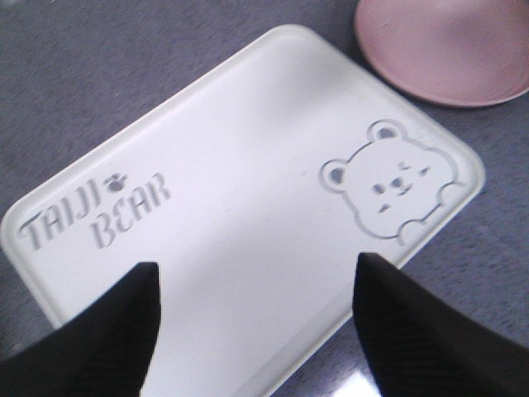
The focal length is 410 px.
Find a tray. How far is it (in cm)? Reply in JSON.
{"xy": [287, 165], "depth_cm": 39.1}
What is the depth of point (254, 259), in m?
0.352
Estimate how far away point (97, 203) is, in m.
0.383
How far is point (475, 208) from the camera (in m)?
0.372
